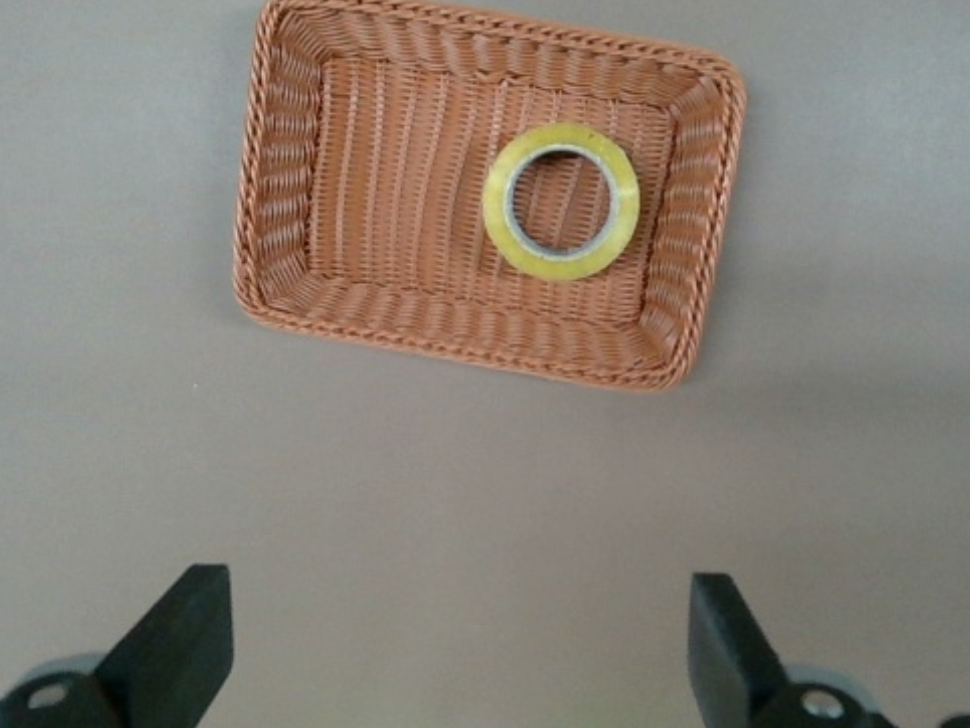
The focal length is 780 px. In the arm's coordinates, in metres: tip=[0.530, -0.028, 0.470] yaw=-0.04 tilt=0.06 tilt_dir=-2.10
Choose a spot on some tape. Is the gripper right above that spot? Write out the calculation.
Tape: at (534, 260)
Where the gripper would land: (516, 315)
Error right in the image ≈ 0.015 m
Error up in the image ≈ 0.046 m
Image right, in the arm's axes = (cos(yaw), sin(yaw)) = (cos(-0.04), sin(-0.04)) = (0.999, -0.040)
Image up, in the arm's axes = (-sin(yaw), cos(yaw)) = (0.040, 0.999)
Move = error right · image right + error up · image up = 0.015 · (0.999, -0.040) + 0.046 · (0.040, 0.999) = (0.017, 0.045) m
New position = tip + move = (0.530, -0.028) + (0.017, 0.045) = (0.547, 0.017) m
Distance to move = √(0.017² + 0.045²) = 0.048 m
Lined up (within 0.02 m)? 0.048 ≥ 0.02, so no
